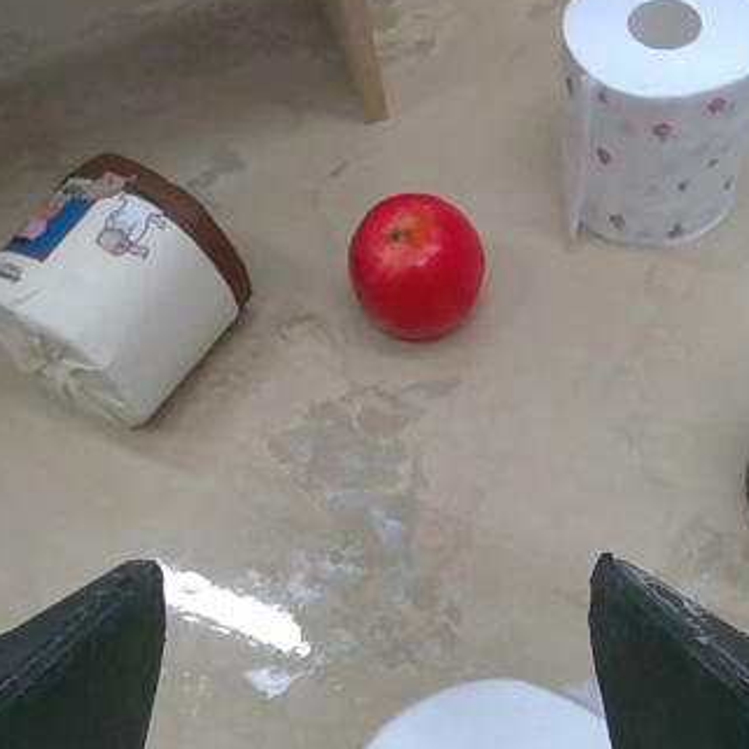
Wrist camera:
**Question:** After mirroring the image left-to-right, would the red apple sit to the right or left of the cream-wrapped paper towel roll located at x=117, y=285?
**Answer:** left

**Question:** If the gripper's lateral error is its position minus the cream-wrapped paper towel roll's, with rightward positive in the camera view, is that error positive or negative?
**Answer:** positive

